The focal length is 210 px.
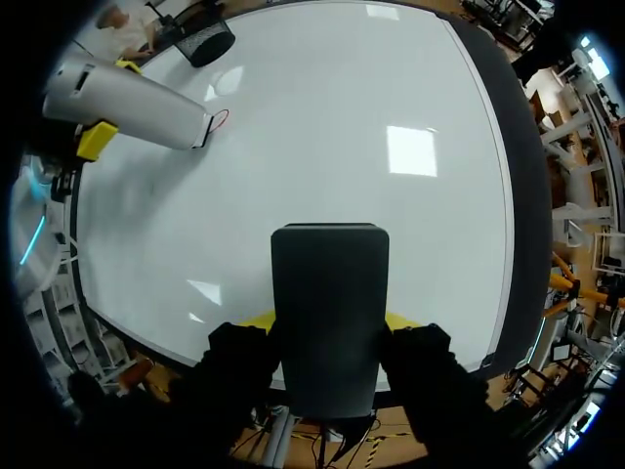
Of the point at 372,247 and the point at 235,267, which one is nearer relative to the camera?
the point at 372,247

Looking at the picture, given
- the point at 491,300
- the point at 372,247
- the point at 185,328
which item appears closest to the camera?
the point at 372,247

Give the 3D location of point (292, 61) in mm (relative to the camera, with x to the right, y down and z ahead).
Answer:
(-40, -211, 180)

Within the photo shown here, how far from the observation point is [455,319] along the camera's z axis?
17.7cm

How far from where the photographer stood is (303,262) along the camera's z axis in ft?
0.26

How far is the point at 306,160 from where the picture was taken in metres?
0.18

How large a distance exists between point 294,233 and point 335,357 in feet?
0.20

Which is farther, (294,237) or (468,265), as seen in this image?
(468,265)

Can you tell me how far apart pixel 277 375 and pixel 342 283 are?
0.19 meters

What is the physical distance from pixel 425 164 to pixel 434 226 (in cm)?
6.0

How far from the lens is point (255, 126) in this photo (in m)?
0.18

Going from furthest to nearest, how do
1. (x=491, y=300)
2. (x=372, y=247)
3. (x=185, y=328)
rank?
(x=185, y=328) > (x=491, y=300) > (x=372, y=247)

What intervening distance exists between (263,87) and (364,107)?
118 millimetres

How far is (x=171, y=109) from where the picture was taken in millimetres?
111

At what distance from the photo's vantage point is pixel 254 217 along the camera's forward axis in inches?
7.35

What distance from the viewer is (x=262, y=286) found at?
188 millimetres

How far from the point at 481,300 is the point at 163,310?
1.300 ft

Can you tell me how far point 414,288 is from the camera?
0.18m

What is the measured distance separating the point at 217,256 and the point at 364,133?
0.19 m

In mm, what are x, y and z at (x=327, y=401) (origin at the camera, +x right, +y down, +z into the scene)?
(1, 89, 84)

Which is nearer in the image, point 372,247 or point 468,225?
point 372,247

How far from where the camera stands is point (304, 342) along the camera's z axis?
8.3 centimetres

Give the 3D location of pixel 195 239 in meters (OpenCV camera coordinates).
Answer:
(-0.141, 0.005, 0.192)
